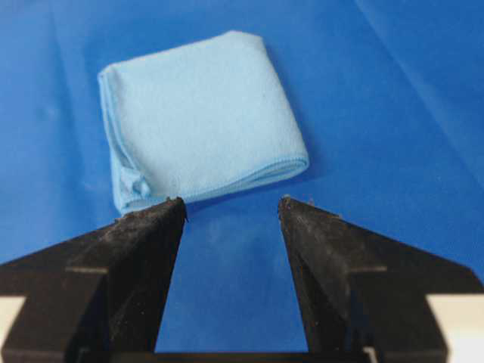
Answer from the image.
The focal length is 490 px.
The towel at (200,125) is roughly 14.2 centimetres across.
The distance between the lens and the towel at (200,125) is 38.5 centimetres.
